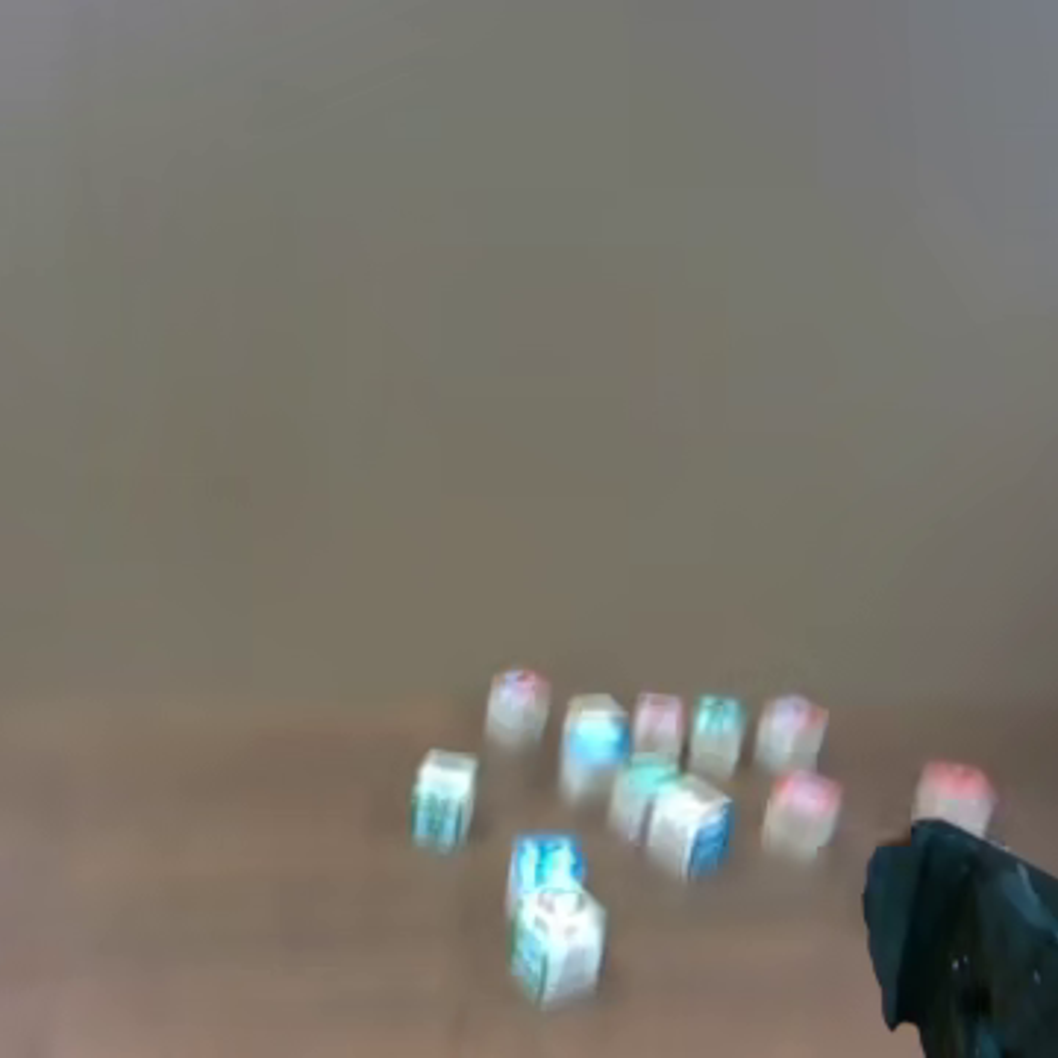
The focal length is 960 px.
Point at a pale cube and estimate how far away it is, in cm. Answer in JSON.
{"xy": [553, 953], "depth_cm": 41.2}
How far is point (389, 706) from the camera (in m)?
0.66
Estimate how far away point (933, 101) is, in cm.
58.9
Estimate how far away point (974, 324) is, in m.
0.64
